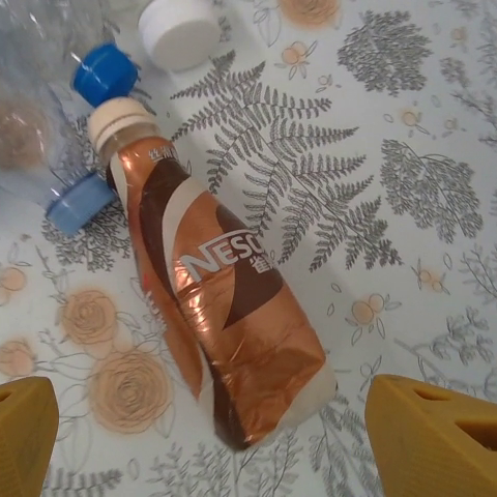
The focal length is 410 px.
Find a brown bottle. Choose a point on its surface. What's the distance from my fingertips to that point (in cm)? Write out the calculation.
Where the fingertips would meet: at (211, 396), depth ~ 9.4 cm
Brown bottle: at (241, 339), depth ~ 15.3 cm
Ahead = object depth - fingertip depth = 15.3 - 9.4 = 5.9 cm
Right of the fingertips ~ 1.2 cm
Down from the fingertips ~ 0.0 cm
Total distance = sqrt(ahead**2 + right**2 + down**2) = sqrt(5.9**2 + 1.2**2 + 0.0**2) = 6.0 cm
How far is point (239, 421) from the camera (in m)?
0.15
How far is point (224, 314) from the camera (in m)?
0.15
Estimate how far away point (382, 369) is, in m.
0.22
